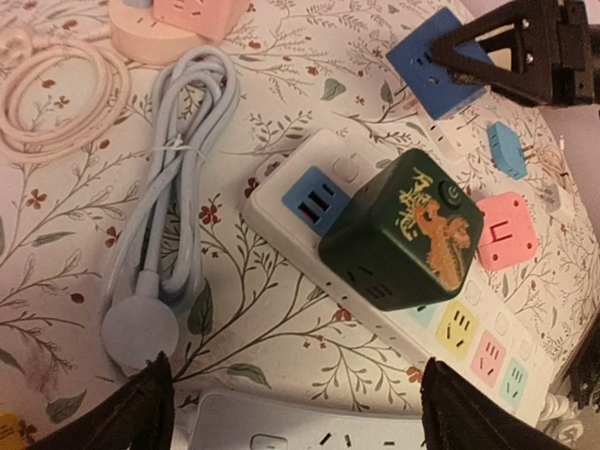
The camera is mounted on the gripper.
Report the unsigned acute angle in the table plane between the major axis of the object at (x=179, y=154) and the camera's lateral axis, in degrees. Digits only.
89

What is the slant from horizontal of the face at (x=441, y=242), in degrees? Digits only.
0

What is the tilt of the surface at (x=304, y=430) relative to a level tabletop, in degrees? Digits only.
1

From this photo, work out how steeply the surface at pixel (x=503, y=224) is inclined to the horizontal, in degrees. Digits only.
38

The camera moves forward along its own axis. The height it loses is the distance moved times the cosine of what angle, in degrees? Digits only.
27

